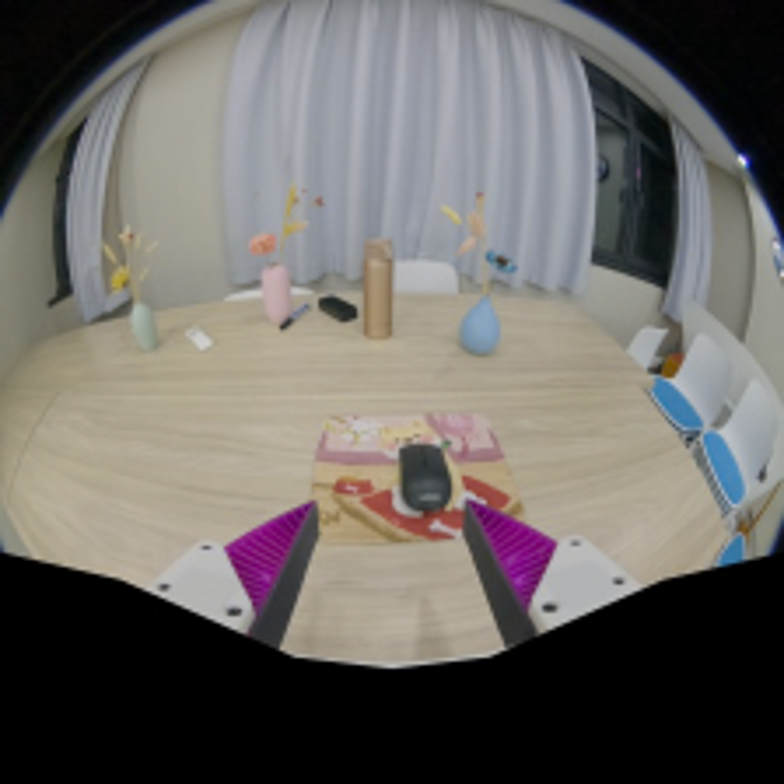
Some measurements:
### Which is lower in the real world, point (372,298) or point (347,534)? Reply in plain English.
Point (347,534) is lower.

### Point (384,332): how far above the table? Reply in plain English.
It's 17mm up.

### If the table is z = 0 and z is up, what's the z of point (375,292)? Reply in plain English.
Its height is 108mm.

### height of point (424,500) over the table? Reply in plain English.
It's 30mm up.

